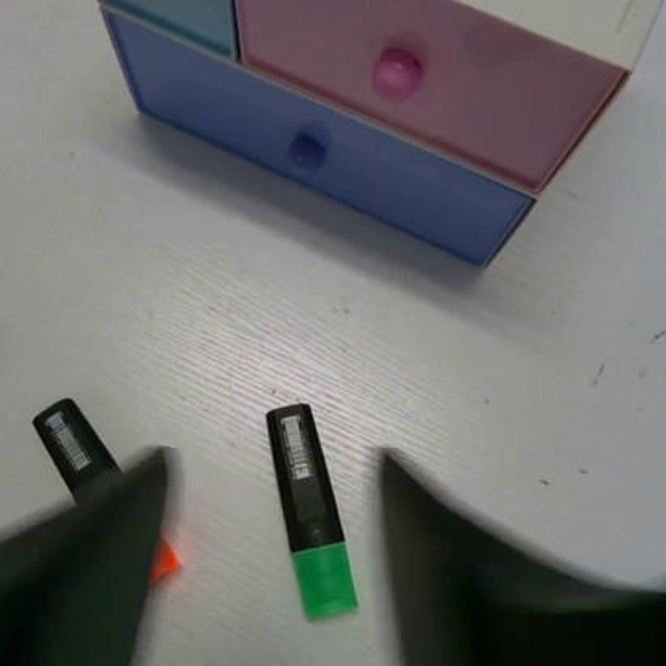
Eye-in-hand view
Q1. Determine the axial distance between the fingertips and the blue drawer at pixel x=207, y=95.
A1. 24.7 centimeters.

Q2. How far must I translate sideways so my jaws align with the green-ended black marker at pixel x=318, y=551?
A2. Right by 1.5 centimeters.

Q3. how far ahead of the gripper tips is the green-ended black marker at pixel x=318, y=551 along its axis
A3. 5.1 centimeters.

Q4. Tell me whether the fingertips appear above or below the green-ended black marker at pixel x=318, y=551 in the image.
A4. Above.

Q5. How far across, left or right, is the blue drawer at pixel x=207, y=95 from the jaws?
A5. Left by 4.3 centimeters.

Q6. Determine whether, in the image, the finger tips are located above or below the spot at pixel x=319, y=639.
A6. Above.

